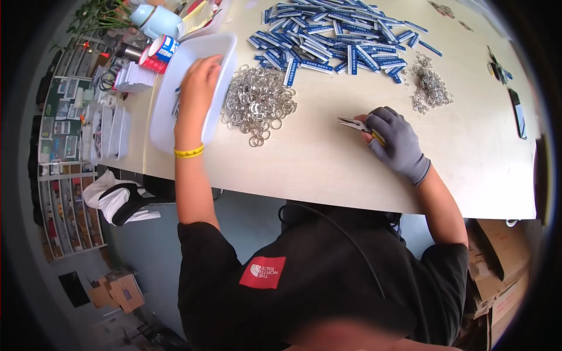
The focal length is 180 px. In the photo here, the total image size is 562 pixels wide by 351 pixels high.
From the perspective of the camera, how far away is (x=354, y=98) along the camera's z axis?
320 mm

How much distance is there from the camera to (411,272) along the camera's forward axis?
188mm

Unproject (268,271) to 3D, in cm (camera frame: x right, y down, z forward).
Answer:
(-0.7, 13.7, 24.5)

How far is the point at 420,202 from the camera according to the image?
27.3 cm

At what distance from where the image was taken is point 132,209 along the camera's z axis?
71.7cm

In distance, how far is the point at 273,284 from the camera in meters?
0.215

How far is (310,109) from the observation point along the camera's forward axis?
0.354 meters

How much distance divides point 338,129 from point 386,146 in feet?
0.379

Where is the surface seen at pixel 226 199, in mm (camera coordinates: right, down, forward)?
(-327, 136, 1232)

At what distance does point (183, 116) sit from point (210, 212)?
20.2 centimetres

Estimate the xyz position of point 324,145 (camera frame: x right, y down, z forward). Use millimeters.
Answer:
(104, -69, 351)

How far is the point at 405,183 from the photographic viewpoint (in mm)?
287

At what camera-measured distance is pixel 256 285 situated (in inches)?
8.62

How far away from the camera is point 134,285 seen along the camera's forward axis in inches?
80.04
